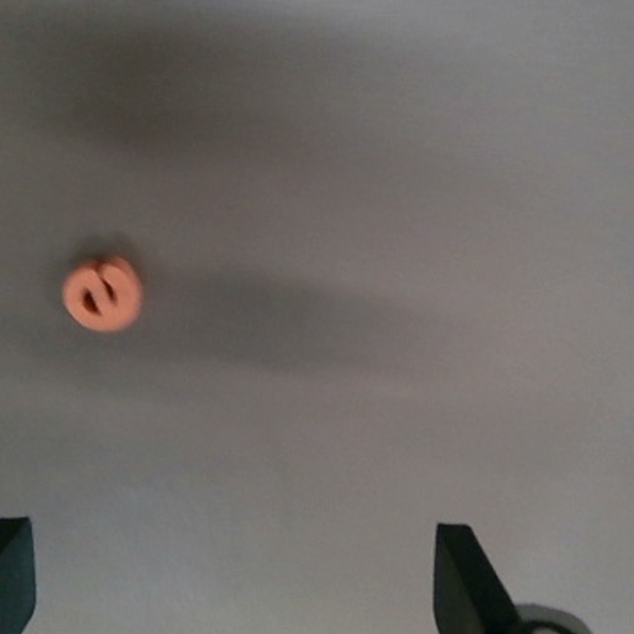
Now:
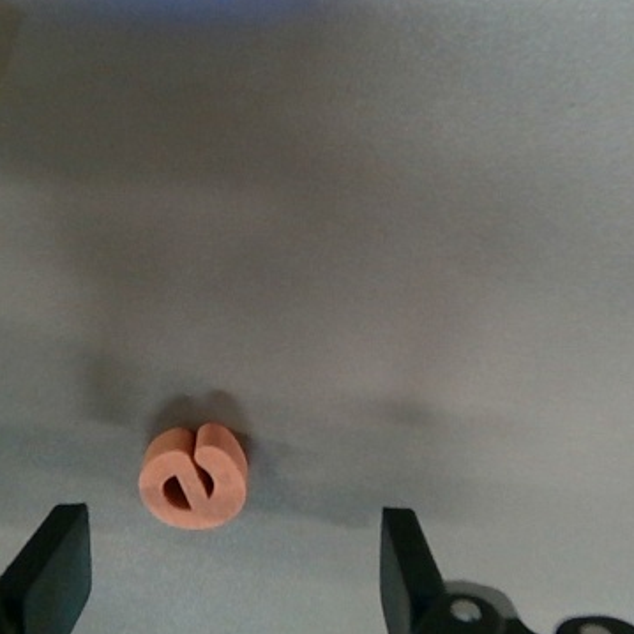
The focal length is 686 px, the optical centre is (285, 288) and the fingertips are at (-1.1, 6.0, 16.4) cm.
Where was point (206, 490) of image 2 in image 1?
[111, 301]
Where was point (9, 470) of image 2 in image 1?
out of view
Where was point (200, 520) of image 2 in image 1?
[107, 323]
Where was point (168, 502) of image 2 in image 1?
[84, 308]
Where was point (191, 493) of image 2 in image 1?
[100, 303]
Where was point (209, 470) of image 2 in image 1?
[113, 286]
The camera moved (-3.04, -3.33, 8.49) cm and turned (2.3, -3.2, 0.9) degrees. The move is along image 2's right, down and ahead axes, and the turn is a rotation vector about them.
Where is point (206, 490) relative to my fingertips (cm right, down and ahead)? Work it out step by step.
Same point in image 1: (111, 301)
Lens distortion: small
Corrected for the turn = (111, 301) rotated by (-2.3, 3.2, -0.9) degrees = (151, 331)
Shift in y = 331 − 490 = -159 px
Pixels from centre = 331 − 288 = 43 px
Depth = (focal length × move down − pixels from centre × move ahead) ÷ shift = (686 × (-3.33) − 43 × 8.49) ÷ (-159) = (-2284.38 − 365.07) ÷ (-159) = -2649.45 ÷ (-159) = 16.7 cm
Right of the camera = (x − centre x) × depth ÷ focal length = (206 − 285) × 16.7 ÷ 686 = -1.9 cm
Down from the camera = (y − centre y) × depth ÷ focal length = (490 − 288) × 16.7 ÷ 686 = 4.9 cm
From the fingertips = (right, down, depth) − fingertips = (-1.9, 4.9, 16.7) − (-1.1, 6.0, 16.4) = (-0.8, -1.1, 0.3) cm
Between the fingers? maybe
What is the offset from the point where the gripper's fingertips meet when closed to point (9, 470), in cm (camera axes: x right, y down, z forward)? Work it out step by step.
Same point in image 1: out of view, so can't triangulate
Depth ≈ 16.5 cm
Right of the camera = (x − centre x) × depth ÷ focal length = (9 − 285) × 16.5 ÷ 686 = -6.6 cm
Down from the camera = (y − centre y) × depth ÷ focal length = (470 − 288) × 16.5 ÷ 686 = 4.4 cm
From the fingertips = (right, down, depth) − fingertips = (-6.6, 4.4, 16.5) − (-1.1, 6.0, 16.4) = (-5.5, -1.6, 0.1) cm
Between the fingers? no
